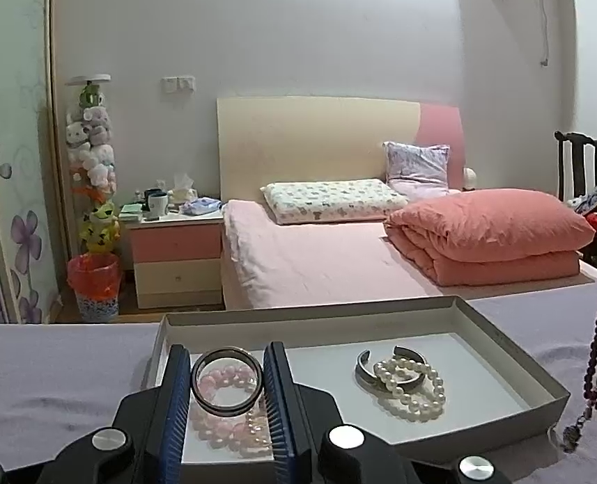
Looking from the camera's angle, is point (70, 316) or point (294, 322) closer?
point (294, 322)

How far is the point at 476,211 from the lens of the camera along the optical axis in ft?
4.52

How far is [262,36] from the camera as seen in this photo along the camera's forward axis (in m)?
2.11

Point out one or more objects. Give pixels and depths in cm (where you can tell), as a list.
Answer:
- dark bangle (226, 381)
- shallow grey tray (517, 354): 35.6 cm
- silver cuff (363, 361): 39.5 cm

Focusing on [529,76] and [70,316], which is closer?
[70,316]

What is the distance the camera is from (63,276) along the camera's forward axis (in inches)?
79.63

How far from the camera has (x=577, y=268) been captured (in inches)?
54.01

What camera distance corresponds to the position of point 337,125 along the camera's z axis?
7.431 feet

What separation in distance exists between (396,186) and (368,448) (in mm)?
2235

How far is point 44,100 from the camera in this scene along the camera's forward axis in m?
1.81

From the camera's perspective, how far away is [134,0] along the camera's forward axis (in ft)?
6.19

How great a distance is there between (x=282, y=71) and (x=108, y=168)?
1047mm

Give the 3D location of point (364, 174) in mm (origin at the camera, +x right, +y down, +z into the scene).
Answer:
(373, -375, 2360)

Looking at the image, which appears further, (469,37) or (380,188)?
(469,37)

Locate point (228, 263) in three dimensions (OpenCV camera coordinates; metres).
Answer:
(-0.295, 0.092, 1.793)

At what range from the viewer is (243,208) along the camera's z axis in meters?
2.10

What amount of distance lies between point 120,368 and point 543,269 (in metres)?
1.43

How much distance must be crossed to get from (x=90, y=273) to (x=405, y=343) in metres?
1.72
